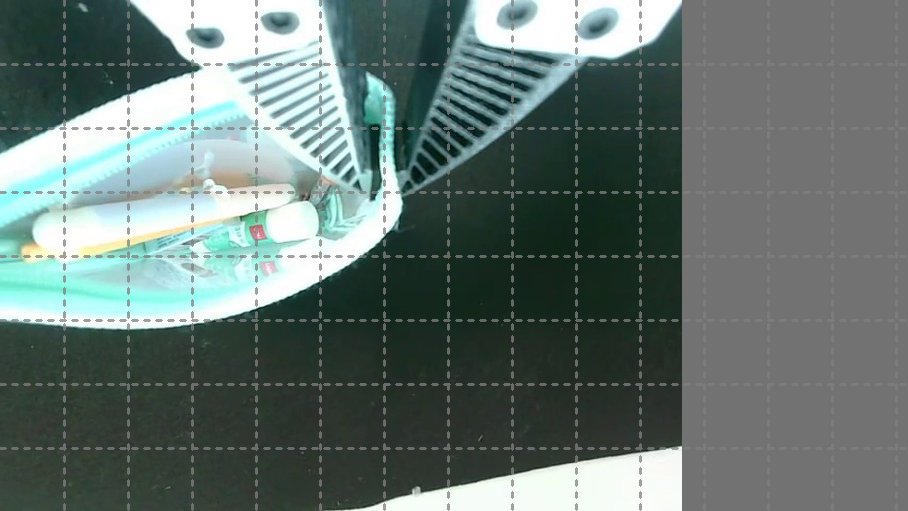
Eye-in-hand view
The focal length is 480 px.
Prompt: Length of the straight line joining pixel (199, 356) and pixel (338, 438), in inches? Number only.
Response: 4.4

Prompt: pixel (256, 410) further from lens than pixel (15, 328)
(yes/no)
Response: yes

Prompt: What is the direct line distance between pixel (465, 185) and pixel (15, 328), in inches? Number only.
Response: 11.0

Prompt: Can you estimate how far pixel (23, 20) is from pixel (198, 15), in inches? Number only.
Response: 9.1

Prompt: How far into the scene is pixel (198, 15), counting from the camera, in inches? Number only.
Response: 2.9

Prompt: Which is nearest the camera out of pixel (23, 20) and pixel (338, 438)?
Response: pixel (23, 20)

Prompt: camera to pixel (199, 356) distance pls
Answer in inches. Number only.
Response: 11.5

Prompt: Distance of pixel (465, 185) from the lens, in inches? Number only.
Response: 12.5

